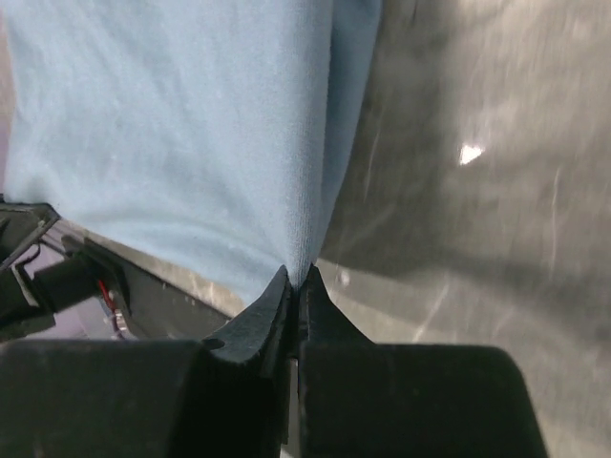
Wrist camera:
<question>Is the surface at column 147, row 78 more remote from the camera than the surface at column 482, row 258? True or false?</question>
<answer>true</answer>
<question>Could you estimate how far the surface at column 421, row 93 is from the camera?</question>
<answer>It's 13.4 cm away.</answer>
<question>The surface at column 544, row 46 — depth?</question>
<answer>Approximately 10.6 cm.</answer>
<question>whats closer to the camera the surface at column 43, row 216 or the surface at column 94, row 397</question>
<answer>The surface at column 94, row 397 is the nearer one.</answer>
<question>Could you estimate how far the surface at column 193, row 294 is from the camera?</question>
<answer>The camera is 33.7 cm from the surface at column 193, row 294.</answer>
